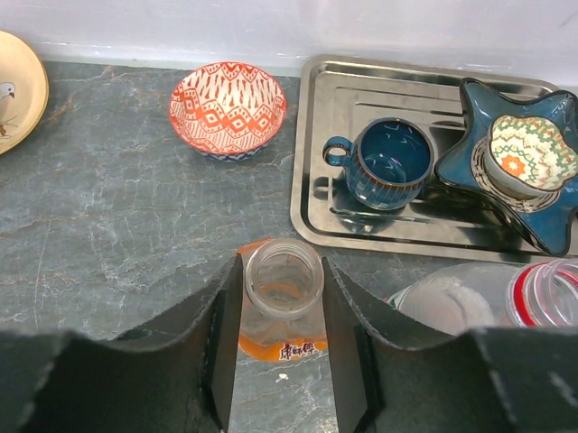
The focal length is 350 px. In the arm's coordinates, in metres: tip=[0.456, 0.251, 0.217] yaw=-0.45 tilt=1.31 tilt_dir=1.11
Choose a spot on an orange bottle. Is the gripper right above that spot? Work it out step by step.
Orange bottle: pixel (282, 328)
Spot straight below the gripper: (281, 276)
Error right in the image ≈ 0.001 m
Error up in the image ≈ -0.021 m
Image right, in the arm's axes = (cos(yaw), sin(yaw)) = (cos(-0.45), sin(-0.45)) = (0.900, -0.435)
Image up, in the arm's axes = (-sin(yaw), cos(yaw)) = (0.435, 0.900)
Move = error right × image right + error up × image up = 0.001 × (0.900, -0.435) + (-0.021) × (0.435, 0.900) = (-0.008, -0.019) m
Target = tip + move = (0.456, 0.251) + (-0.008, -0.019) = (0.448, 0.232) m
Length of the move = √((-0.008)² + (-0.019)²) = 0.021 m
Lined up (within 0.02 m)? 0.021 ≥ 0.02, so no
